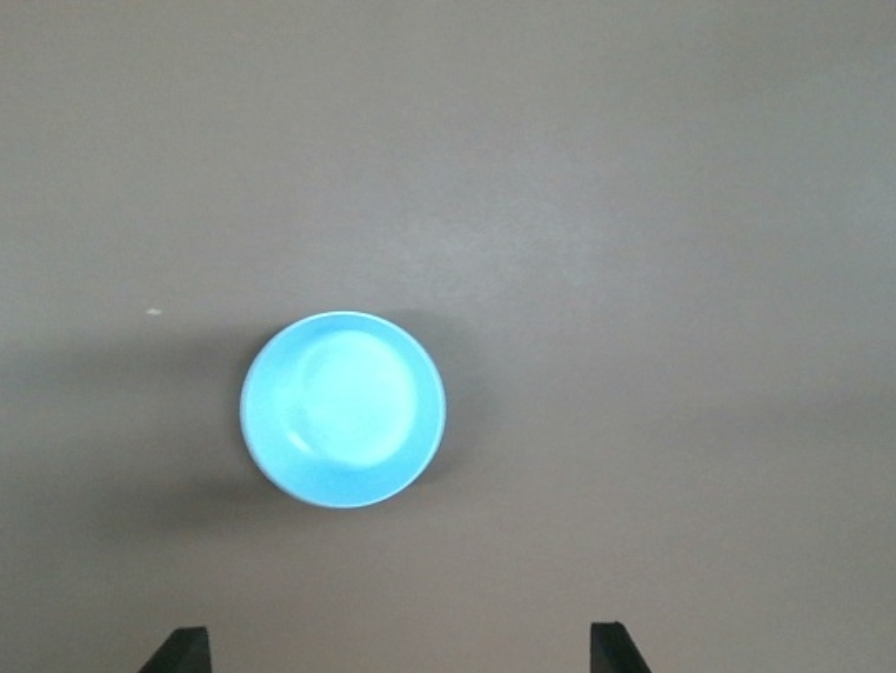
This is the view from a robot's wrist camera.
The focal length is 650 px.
gripper approach distance the blue bowl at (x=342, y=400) = 27.0 centimetres
planar fingertip move to the blue bowl = Left 5.4 centimetres, then up 3.0 centimetres
